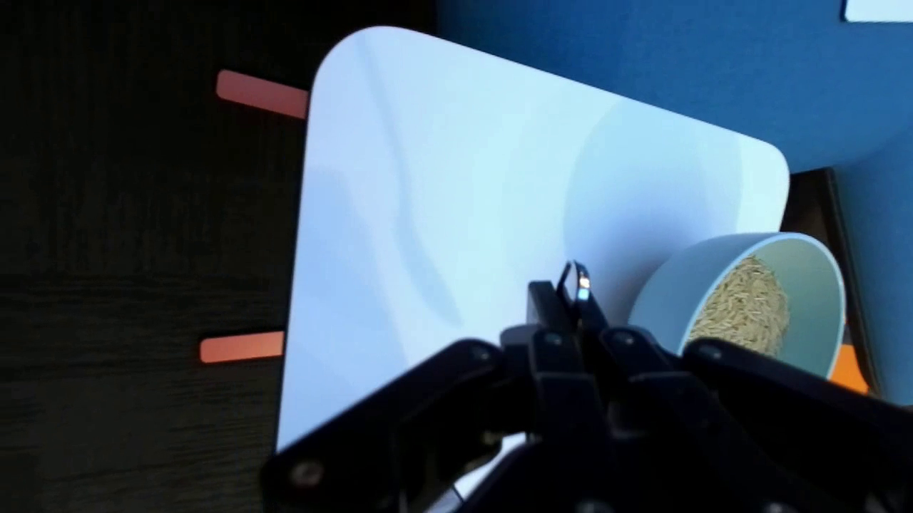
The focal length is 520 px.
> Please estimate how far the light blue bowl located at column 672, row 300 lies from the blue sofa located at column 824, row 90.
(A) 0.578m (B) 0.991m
(A) 0.578m
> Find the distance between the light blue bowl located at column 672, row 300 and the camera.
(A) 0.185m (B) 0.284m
(B) 0.284m
